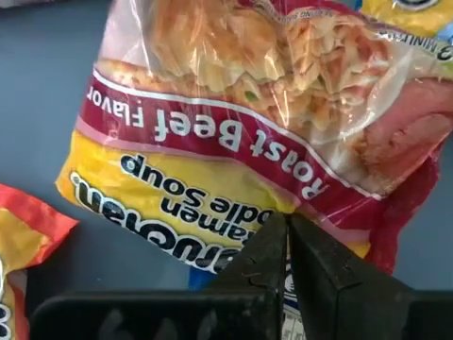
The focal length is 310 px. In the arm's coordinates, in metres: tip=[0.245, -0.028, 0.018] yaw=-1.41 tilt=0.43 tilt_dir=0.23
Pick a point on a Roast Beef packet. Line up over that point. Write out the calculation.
Roast Beef packet: pixel (266, 142)
Where the gripper would land: (284, 220)
Offset right in the picture ~ -0.008 m
Offset up in the picture ~ 0.026 m
Picture right, in the arm's axes = (cos(yaw), sin(yaw)) = (cos(-1.41), sin(-1.41)) = (0.160, -0.987)
Picture up, in the arm's axes = (-sin(yaw), cos(yaw)) = (0.987, 0.160)
Move = offset right * picture right + offset up * picture up = -0.008 * (0.160, -0.987) + 0.026 * (0.987, 0.160) = (0.024, 0.012) m
Target = tip + move = (0.245, -0.028) + (0.024, 0.012) = (0.269, -0.016) m
Length of the move = sqrt(0.024**2 + 0.012**2) = 0.027 m
Already lined up (within 0.02 m)? 0.027 >= 0.02, so no
